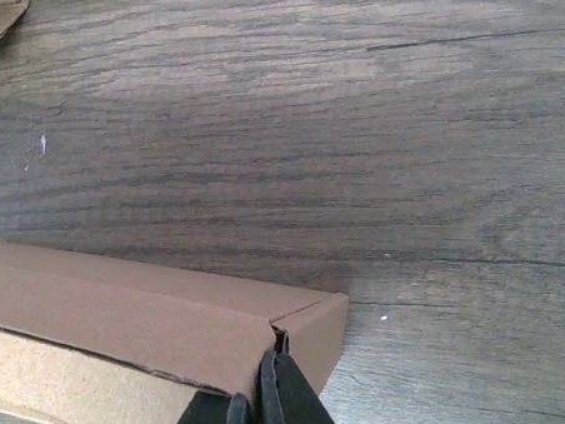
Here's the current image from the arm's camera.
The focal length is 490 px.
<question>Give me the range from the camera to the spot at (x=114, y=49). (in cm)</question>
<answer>27.5 centimeters.</answer>
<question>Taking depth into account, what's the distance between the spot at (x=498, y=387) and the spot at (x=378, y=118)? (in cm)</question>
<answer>12.9 centimeters.</answer>
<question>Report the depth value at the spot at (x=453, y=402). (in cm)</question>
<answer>21.2 centimeters.</answer>
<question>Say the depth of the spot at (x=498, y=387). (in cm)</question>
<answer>21.0 centimeters.</answer>
